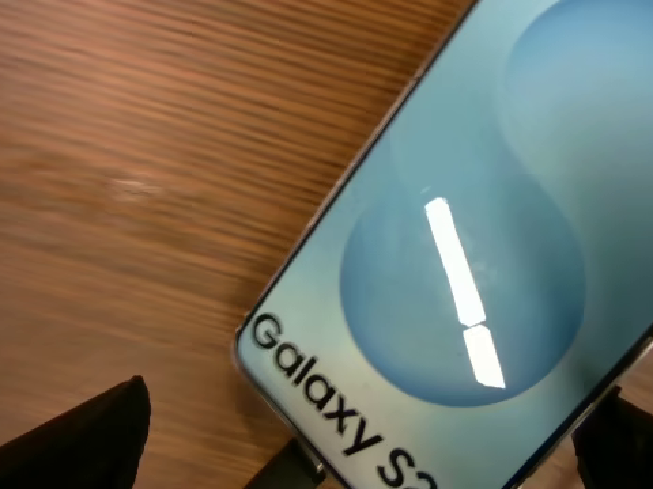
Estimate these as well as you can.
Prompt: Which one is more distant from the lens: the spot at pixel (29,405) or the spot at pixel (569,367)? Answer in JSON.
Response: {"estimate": "spot at pixel (29,405)"}

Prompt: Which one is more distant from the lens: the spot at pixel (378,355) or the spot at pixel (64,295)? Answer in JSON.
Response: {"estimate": "spot at pixel (64,295)"}

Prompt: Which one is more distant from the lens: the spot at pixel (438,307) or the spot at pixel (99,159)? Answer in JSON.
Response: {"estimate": "spot at pixel (99,159)"}

